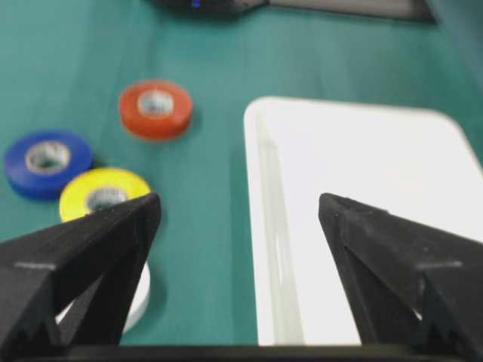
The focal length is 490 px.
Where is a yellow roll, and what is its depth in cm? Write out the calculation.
Location: (101, 188)
Opposite edges: (59, 202), (137, 175)
Span in pixels = sqrt((137 - 59)**2 + (202 - 175)**2) = 83 px
Real span ~ 6.9 cm
Distance = focal length * real span / span in pixels = 490 * 6.9 / 83 = 40.7 cm
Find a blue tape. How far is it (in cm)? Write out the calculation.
Location: (39, 166)
Opposite edges: (15, 190), (73, 134)
Span in pixels = sqrt((73 - 15)**2 + (190 - 134)**2) = 81 px
Real span ~ 7.6 cm
Distance = focal length * real span / span in pixels = 490 * 7.6 / 81 = 46.0 cm
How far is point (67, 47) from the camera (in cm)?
58.5
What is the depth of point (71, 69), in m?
0.556
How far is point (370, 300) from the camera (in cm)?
12.3
